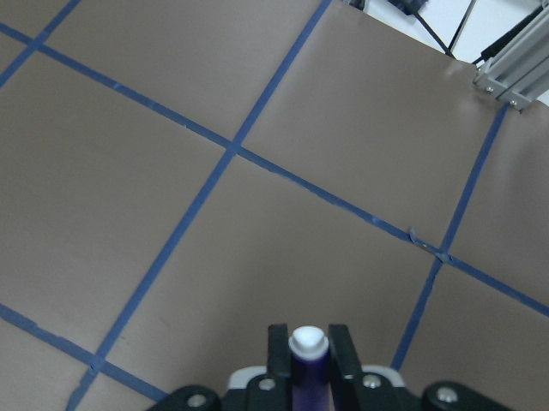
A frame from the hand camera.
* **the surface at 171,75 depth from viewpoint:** 429 mm
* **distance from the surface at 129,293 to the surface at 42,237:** 97 mm
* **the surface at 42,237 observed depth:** 367 mm
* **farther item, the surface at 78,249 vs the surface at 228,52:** The surface at 228,52
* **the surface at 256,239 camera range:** 391 mm
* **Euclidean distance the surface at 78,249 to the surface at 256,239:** 165 mm
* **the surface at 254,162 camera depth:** 414 mm
